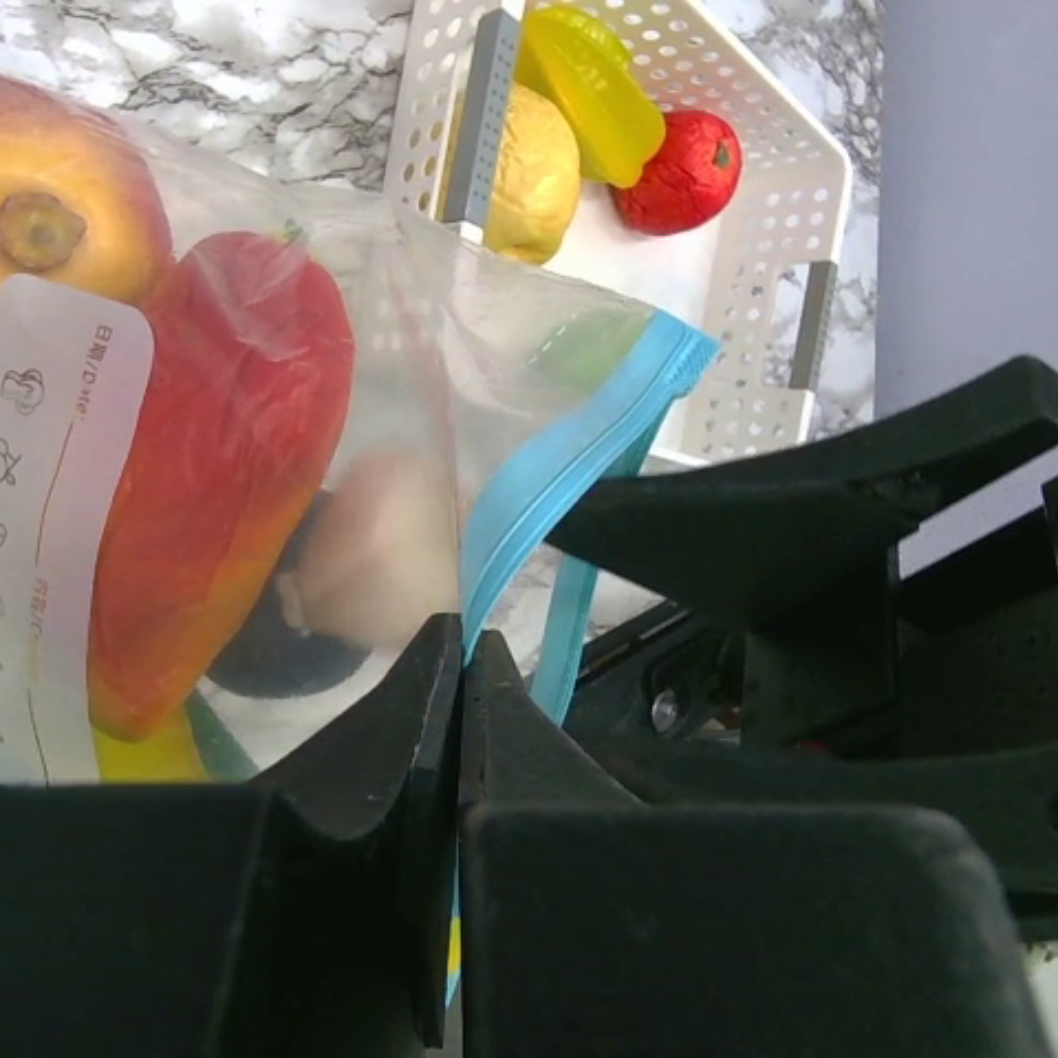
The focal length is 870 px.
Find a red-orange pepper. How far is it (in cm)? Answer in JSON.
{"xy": [243, 408], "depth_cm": 17.9}
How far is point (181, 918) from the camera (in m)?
0.031
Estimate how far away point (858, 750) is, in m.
0.194
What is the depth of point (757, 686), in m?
0.227
